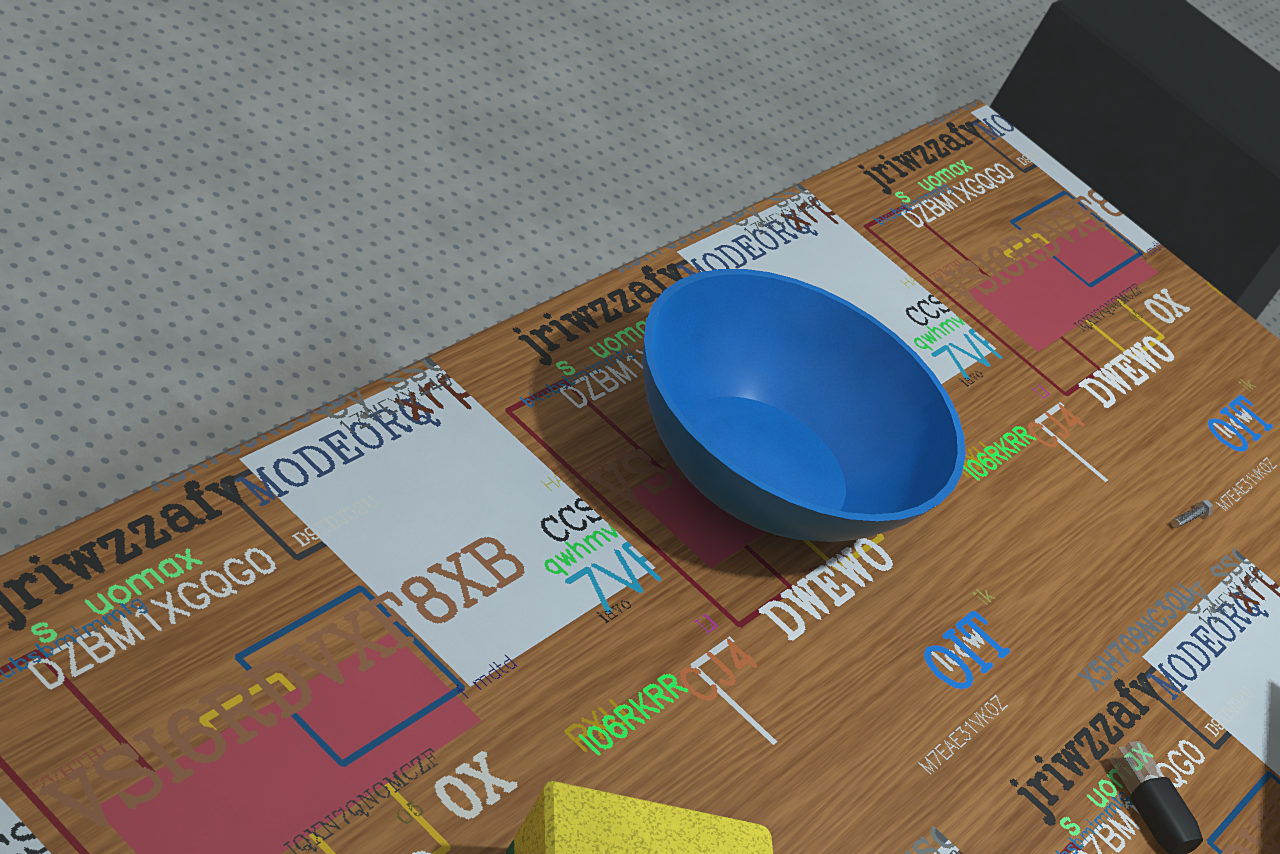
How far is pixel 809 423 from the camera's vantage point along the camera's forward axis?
81.7 cm

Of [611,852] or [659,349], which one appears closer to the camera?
[611,852]

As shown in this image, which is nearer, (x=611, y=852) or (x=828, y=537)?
(x=611, y=852)

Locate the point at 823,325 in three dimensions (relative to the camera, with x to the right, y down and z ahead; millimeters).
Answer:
(67, -37, 819)

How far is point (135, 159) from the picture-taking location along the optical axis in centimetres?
177.0

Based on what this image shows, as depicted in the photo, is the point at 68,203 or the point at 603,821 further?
the point at 68,203

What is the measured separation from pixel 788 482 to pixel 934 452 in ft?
0.172

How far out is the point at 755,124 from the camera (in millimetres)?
2169

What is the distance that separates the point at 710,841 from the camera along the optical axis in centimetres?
61.8

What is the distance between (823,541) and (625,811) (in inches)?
6.67

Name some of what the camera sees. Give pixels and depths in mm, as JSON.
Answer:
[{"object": "plug", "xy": [1157, 799], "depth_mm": 737}]

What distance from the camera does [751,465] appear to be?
78.9cm

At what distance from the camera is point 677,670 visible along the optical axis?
2.326 feet

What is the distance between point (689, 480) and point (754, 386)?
0.071m

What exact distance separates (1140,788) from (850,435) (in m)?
0.164

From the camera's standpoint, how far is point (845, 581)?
0.771 metres

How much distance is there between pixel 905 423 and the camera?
806mm

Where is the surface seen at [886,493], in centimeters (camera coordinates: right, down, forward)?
(8.7, 2.3, 79.0)
